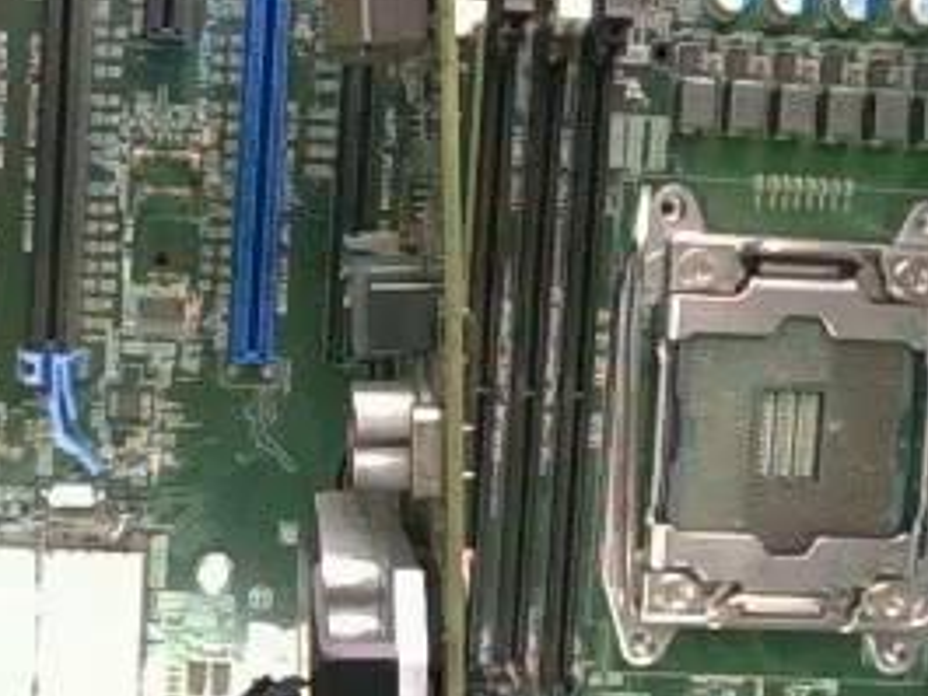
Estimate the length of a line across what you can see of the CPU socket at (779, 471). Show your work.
Real span ≈ 8.3 cm
Edge pixels: (769, 626), (795, 239)
Span in the image = √((795 - 769)² + (626 - 239)²) = 388 px
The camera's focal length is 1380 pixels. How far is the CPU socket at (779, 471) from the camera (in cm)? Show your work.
Distance from the camera = focal length × real span / span in the image = 1380 × 8.3 / 388 = 29.5 cm
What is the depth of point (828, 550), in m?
0.29
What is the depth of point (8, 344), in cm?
28.9
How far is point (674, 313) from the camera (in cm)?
28.9
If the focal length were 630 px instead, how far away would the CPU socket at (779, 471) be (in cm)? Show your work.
Distance from the camera = focal length × real span / span in the image = 630 × 8.3 / 388 = 13.5 cm
